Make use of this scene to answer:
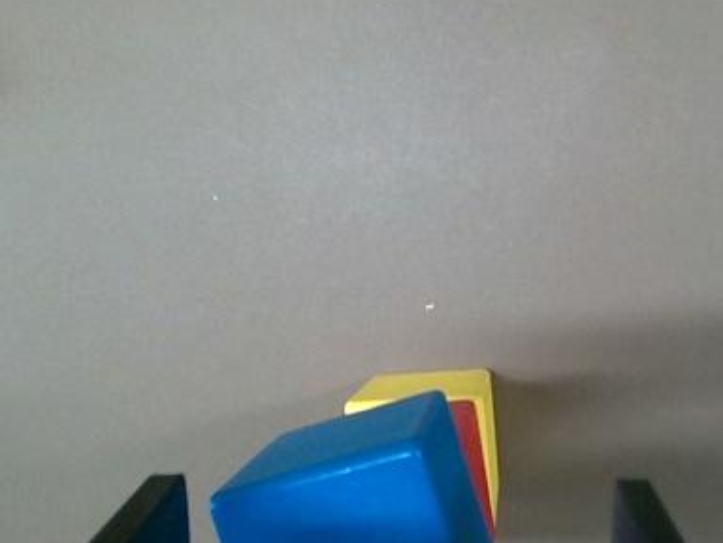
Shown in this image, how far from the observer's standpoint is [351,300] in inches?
12.10

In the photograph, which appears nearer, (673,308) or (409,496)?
(409,496)

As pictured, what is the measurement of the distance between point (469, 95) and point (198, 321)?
14.9 cm

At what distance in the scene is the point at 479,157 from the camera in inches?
11.47

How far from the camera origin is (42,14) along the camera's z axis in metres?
0.33

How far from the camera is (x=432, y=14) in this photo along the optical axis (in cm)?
29.2

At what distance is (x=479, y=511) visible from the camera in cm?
19.1

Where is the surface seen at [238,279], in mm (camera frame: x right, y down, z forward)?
(-51, 3, 318)

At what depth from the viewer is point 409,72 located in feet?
0.97

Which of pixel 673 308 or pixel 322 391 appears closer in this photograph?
pixel 673 308

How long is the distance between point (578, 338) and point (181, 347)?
168 millimetres

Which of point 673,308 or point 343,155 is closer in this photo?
point 673,308

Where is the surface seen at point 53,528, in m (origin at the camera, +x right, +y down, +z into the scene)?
(-0.134, 0.112, 0.345)

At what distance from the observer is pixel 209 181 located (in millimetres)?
318

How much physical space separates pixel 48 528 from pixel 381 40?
25.8cm

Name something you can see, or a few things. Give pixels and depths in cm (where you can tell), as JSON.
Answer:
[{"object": "yellow cube", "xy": [462, 385], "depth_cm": 27.7}, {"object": "red block", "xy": [471, 462]}]

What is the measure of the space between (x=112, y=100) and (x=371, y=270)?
0.14m

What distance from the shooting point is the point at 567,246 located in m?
0.29
